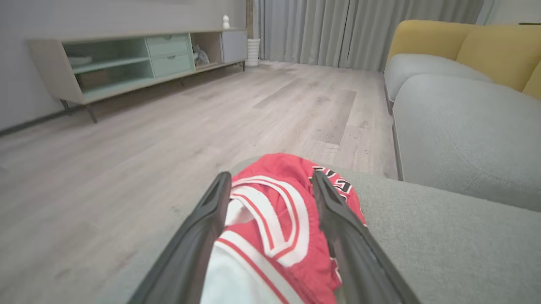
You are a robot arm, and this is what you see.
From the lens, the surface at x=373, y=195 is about 0.29 meters away.
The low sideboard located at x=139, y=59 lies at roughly 1.50 meters from the camera.
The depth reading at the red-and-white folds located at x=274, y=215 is 0.19 meters.
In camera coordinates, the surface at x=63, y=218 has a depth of 0.70 meters.
